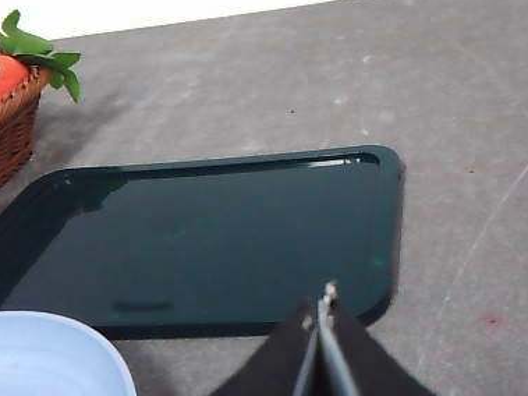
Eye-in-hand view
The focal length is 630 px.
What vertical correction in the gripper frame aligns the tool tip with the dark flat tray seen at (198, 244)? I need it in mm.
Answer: Move the gripper 88 millimetres down.
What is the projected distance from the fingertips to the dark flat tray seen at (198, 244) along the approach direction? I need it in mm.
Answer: Around 226 millimetres to go.
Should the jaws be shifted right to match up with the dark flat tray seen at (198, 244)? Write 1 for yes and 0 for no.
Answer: 0
